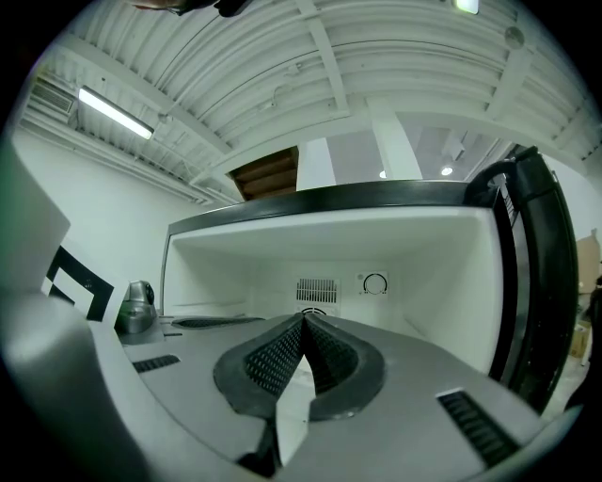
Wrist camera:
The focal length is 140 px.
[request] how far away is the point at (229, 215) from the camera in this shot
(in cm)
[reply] Close to 15.3 cm.
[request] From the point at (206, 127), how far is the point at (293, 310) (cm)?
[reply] Roughly 281.4 cm.
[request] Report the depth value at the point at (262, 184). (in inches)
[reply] Roughly 104.5 in from the viewpoint.
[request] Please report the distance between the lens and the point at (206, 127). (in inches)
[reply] I'd say 63.3 in.
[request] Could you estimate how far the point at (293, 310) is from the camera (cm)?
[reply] Around 35.1 cm.
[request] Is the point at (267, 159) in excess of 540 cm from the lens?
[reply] no
